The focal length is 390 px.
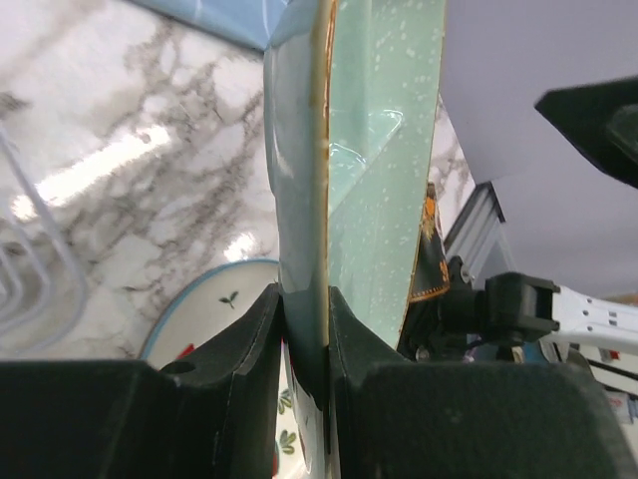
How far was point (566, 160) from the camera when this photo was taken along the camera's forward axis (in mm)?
641

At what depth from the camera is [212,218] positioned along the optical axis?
331 millimetres

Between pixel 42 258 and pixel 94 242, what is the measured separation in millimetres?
31

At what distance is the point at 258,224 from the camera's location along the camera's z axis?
36.3 centimetres

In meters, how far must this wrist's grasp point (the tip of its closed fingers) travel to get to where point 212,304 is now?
0.173

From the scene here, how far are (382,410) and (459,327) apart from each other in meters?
0.548

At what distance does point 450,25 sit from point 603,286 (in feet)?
1.827

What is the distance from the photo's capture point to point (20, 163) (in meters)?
0.239

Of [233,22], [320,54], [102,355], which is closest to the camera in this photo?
[320,54]

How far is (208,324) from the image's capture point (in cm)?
29.9

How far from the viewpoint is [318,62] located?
0.276 feet

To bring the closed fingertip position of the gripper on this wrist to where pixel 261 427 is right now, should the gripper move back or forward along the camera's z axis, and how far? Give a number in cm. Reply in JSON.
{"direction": "back", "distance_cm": 6.9}

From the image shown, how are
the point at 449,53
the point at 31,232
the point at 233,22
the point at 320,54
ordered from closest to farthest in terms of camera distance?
1. the point at 320,54
2. the point at 31,232
3. the point at 233,22
4. the point at 449,53

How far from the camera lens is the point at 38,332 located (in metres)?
0.238

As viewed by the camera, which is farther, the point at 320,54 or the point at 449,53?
the point at 449,53

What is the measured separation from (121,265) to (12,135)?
4.04 inches

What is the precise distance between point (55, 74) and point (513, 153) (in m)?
0.669

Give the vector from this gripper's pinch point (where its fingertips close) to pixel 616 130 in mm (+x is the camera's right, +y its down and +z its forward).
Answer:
(142, -71, 28)

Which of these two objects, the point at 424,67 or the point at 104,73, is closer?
the point at 424,67

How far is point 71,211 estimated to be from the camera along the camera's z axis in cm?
25.6

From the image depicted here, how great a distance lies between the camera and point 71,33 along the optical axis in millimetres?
266

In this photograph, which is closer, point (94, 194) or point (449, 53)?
point (94, 194)

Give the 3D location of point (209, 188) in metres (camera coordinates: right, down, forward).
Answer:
(-0.095, -0.048, 0.331)

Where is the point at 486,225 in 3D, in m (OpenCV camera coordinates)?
(0.312, -0.036, 0.733)

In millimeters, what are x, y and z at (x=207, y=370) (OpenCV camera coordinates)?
(-20, 23, 69)

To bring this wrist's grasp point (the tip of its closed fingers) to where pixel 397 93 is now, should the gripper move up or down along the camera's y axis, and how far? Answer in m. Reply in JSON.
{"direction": "up", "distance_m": 0.083}

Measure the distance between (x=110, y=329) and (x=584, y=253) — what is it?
2.565 feet
